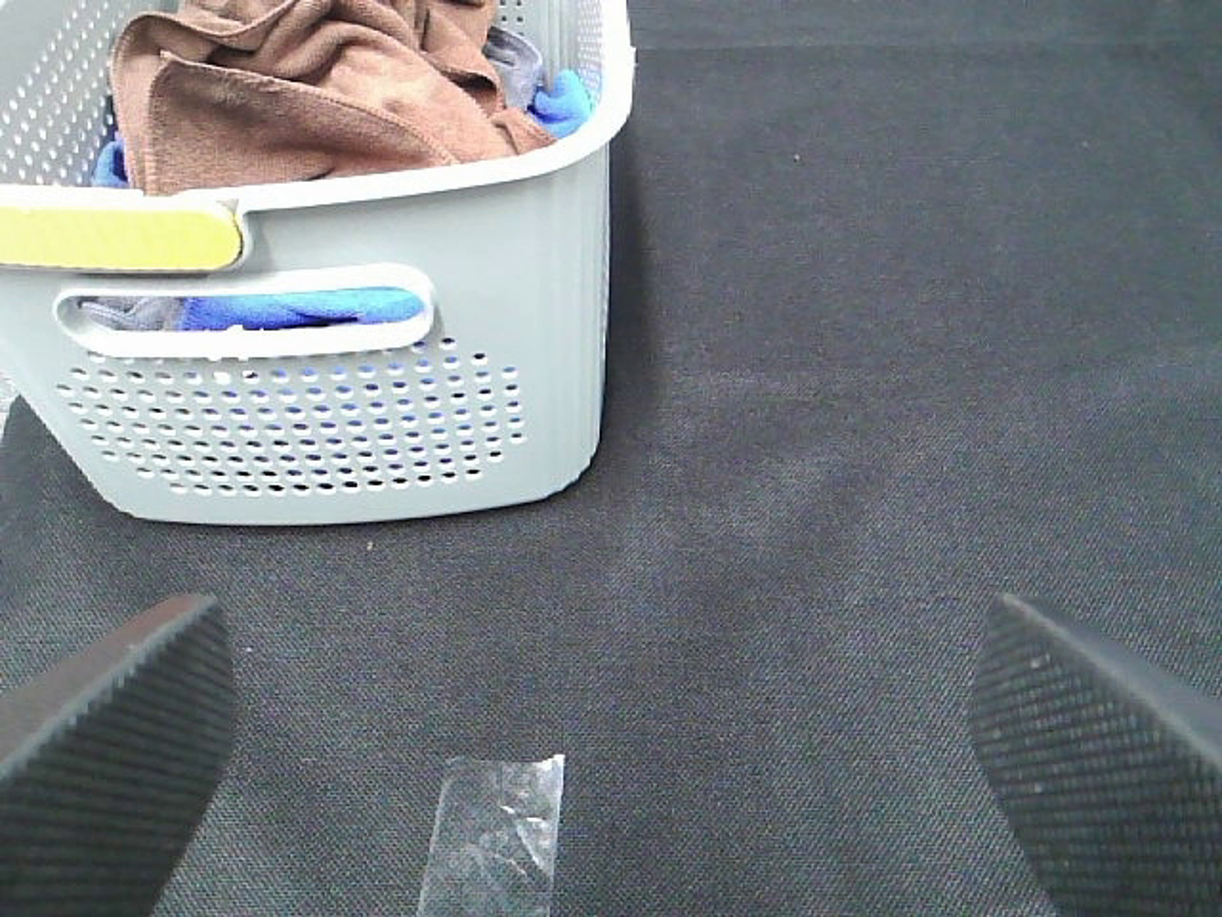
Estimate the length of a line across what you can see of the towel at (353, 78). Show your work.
True span ≈ 19.5 cm
Opposite edges: (115, 103), (491, 65)
Span in pixels = √((491 - 115)² + (103 - 65)²) = 378 px
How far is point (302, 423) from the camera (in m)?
0.361
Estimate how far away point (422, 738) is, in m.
0.363
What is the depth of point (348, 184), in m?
0.276
